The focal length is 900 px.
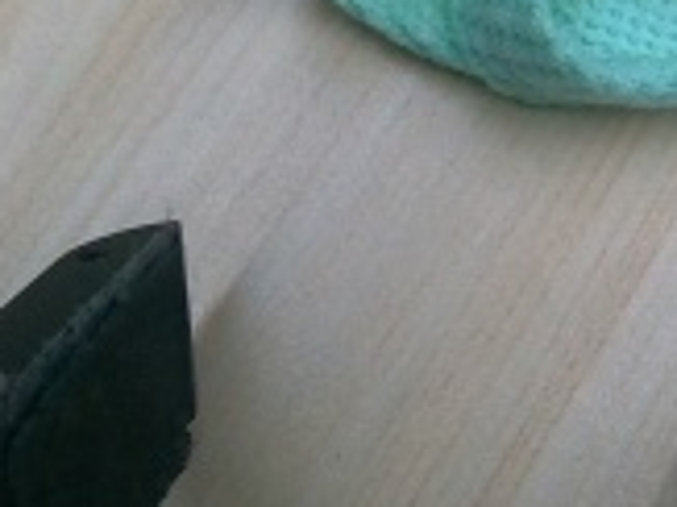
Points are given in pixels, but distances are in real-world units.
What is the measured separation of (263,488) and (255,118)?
0.149 feet

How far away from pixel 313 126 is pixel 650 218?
0.044 m

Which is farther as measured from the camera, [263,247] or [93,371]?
[263,247]

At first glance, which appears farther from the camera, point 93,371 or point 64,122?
point 64,122

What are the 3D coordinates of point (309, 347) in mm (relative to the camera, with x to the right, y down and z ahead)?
(-3, 11, 108)

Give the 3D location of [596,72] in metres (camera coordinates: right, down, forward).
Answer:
(0.031, -0.022, 0.106)

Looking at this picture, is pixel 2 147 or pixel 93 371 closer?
pixel 93 371

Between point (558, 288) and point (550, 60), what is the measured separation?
1.08 inches

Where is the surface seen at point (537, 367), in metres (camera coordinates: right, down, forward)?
(0.024, 0.013, 0.104)

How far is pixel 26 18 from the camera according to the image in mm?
124

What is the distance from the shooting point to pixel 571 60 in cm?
10.5

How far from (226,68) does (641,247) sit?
0.058 meters

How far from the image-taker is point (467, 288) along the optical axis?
0.108 m

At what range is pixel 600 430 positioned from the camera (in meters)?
0.102

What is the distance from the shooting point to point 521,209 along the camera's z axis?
4.33 inches

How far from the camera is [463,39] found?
0.112 meters

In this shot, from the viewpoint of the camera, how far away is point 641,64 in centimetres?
10.8

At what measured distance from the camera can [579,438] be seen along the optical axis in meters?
0.102

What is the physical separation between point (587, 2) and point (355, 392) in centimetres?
5.7

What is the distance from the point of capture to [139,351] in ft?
0.268
